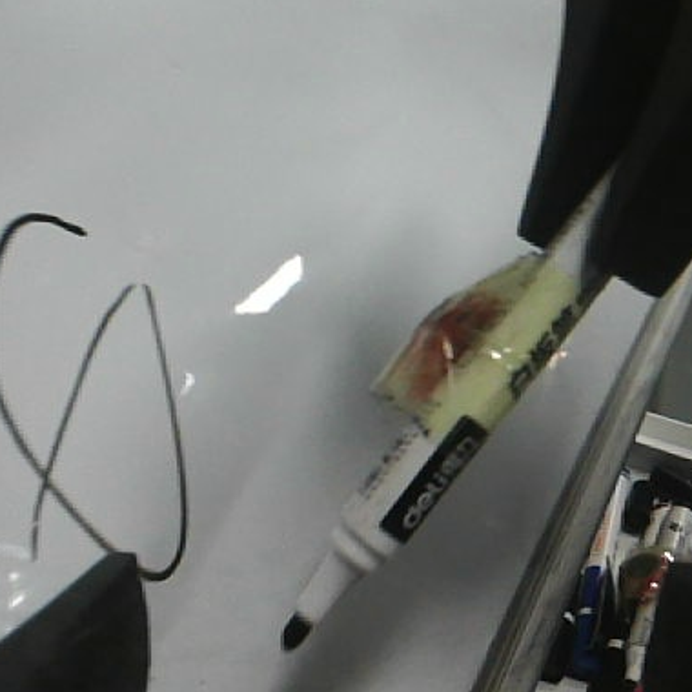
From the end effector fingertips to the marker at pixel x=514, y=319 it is 2 inches.
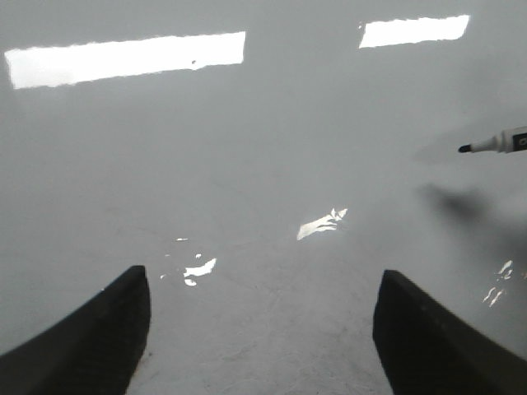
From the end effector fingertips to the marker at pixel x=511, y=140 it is 9 inches.
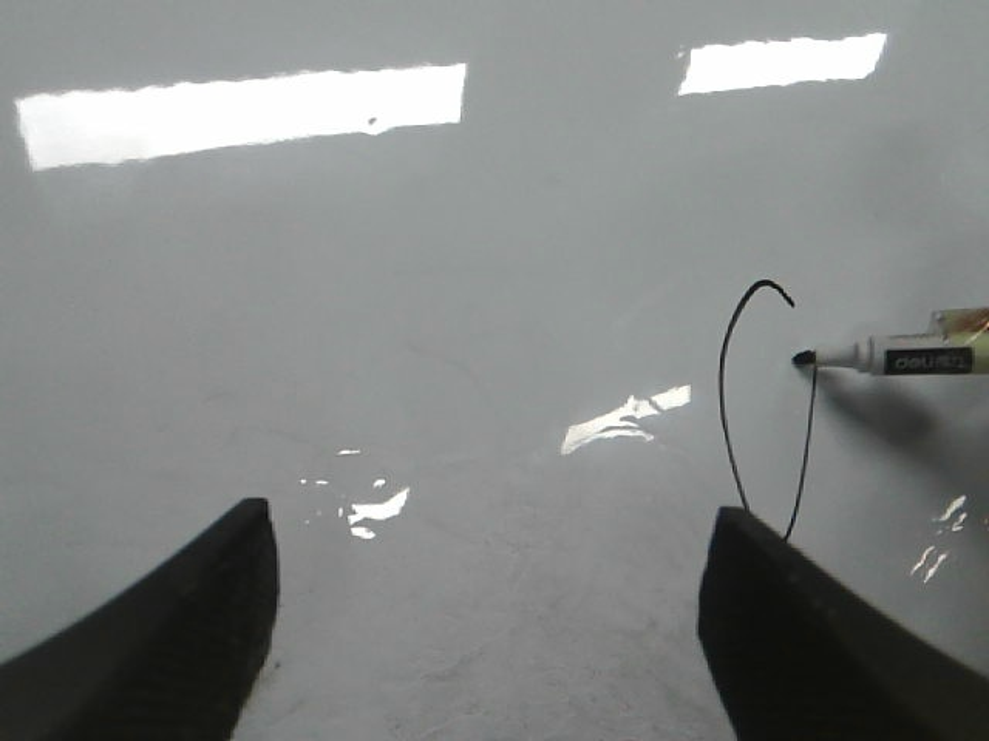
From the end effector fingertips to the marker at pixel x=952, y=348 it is 9 inches.
